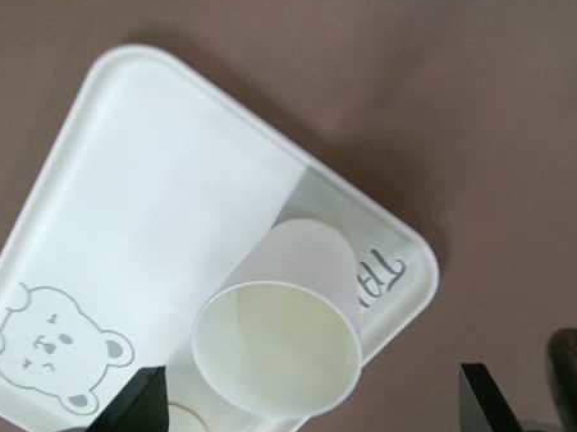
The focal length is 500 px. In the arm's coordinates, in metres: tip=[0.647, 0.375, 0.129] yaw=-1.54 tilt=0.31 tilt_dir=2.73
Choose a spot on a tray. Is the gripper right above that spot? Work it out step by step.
Tray: pixel (161, 183)
Spot straight below the gripper: (333, 294)
Offset right in the picture ≈ -0.111 m
Offset up in the picture ≈ 0.014 m
Picture right, in the arm's axes = (cos(yaw), sin(yaw)) = (cos(-1.54), sin(-1.54)) = (0.031, -1.000)
Picture up, in the arm's axes = (-sin(yaw), cos(yaw)) = (1.000, 0.031)
Move = offset right · picture right + offset up · picture up = -0.111 · (0.031, -1.000) + 0.014 · (1.000, 0.031) = (0.011, 0.111) m
Goal = tip + move = (0.647, 0.375) + (0.011, 0.111) = (0.658, 0.486) m
Distance to move = √(0.011² + 0.111²) = 0.112 m
Lined up (within 0.02 m)? 0.112 ≥ 0.02, so no
